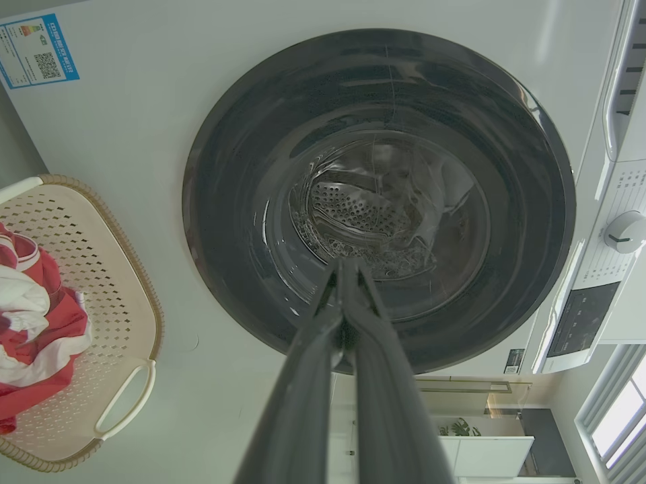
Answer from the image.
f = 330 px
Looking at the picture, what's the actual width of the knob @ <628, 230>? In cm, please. About 4.7 cm.
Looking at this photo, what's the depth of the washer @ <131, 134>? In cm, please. About 38.2 cm.
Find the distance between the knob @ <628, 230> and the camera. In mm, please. About 389 mm.
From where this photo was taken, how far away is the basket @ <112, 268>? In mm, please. About 431 mm.
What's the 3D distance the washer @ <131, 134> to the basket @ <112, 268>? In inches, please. About 7.0 in.
